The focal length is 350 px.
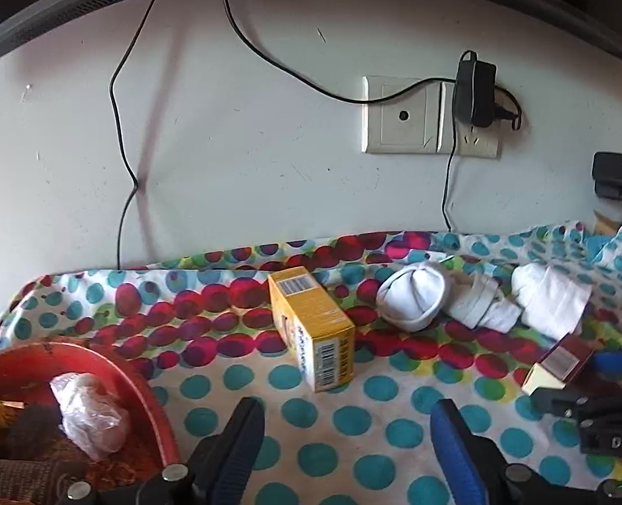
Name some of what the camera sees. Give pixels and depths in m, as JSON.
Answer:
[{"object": "yellow box", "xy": [312, 335], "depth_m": 0.205}, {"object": "red box", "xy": [565, 358], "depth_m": 0.193}, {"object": "charger", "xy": [474, 94], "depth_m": 0.294}, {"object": "red tray", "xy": [147, 401], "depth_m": 0.173}, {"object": "crumpled plastic bag", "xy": [88, 415], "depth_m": 0.157}]

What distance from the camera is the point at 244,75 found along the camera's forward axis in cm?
31.1

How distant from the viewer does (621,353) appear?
17.5cm

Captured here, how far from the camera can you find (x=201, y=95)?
314 mm

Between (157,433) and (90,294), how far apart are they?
23.7 cm

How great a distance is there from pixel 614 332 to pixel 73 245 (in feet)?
1.96

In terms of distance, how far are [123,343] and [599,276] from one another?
1.820ft

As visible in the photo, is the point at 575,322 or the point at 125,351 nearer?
the point at 575,322

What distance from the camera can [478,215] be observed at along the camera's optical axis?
0.42m

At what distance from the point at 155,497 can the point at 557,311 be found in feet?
0.99

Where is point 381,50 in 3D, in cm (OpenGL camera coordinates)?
(6.6, 21.4, -31.5)

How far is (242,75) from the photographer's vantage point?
1.022 ft

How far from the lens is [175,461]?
0.456 ft

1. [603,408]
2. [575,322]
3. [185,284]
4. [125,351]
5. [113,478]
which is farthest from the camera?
[185,284]

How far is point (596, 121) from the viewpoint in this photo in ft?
1.21

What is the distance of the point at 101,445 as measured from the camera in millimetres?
155

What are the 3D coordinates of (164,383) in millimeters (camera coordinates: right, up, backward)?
(-115, -95, -237)

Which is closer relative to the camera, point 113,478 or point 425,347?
point 113,478
